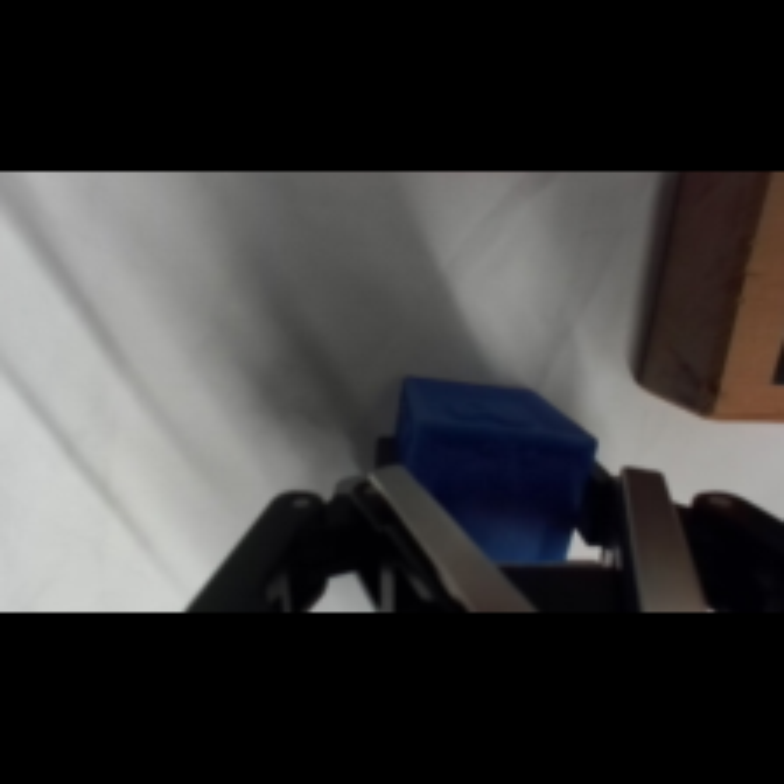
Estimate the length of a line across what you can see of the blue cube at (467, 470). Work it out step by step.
True span ≈ 5.4 cm
Endpoints: (404, 464), (585, 483)
Span in pixels = √((585 − 404)² + (483 − 464)²) = 182 px
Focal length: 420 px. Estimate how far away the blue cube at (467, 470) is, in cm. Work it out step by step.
Distance from the camera = focal length × true span ÷ span in pixels = 420 × 5.4 ÷ 182 = 12.5 cm
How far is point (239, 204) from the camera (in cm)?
15.1
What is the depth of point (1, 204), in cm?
14.8
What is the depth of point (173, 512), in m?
0.182
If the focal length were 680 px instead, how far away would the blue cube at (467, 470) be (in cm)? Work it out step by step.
Distance from the camera = focal length × true span ÷ span in pixels = 680 × 5.4 ÷ 182 = 20.2 cm
